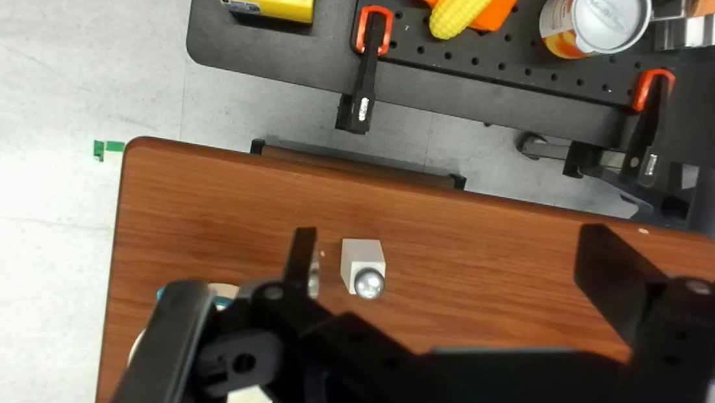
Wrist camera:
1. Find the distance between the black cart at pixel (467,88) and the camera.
~17.3 inches
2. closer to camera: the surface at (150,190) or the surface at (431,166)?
the surface at (150,190)
